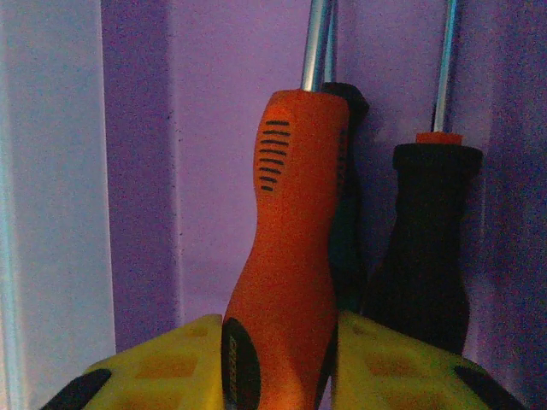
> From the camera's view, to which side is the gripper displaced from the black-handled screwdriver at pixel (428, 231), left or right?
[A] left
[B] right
[A] left
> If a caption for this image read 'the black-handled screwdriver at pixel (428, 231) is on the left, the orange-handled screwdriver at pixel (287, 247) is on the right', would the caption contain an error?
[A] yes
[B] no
[A] yes
